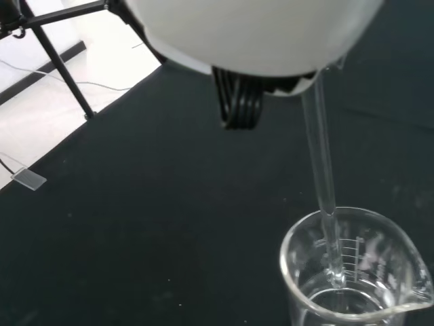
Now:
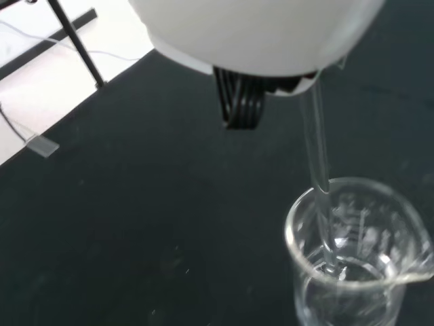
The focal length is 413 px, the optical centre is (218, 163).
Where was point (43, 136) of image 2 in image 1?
[31, 169]
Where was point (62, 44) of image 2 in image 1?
[51, 76]
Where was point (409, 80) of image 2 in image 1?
[395, 105]
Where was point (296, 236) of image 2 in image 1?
[290, 266]
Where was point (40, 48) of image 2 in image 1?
[29, 80]
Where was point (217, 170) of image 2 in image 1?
[208, 199]
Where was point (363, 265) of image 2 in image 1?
[360, 294]
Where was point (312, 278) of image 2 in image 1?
[308, 309]
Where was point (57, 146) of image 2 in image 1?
[44, 179]
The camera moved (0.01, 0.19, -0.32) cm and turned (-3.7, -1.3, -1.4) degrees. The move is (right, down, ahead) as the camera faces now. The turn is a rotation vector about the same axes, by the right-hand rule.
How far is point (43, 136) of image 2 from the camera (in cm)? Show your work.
In image 1: (31, 169)
Lens distortion: small
With the camera's turn undone = (31, 169) rotated by (3.7, 1.3, 1.4) degrees = (42, 138)
Disparity in y = 138 - 136 = 2 px, too small to triangulate
Estimated depth ~ 48.4 cm
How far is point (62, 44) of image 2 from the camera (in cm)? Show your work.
In image 1: (51, 76)
Lens distortion: small
With the camera's turn undone = (51, 76) rotated by (3.7, 1.3, 1.4) degrees = (62, 45)
Disparity in y = 45 - 44 = 1 px, too small to triangulate
Estimated depth ~ 219.4 cm
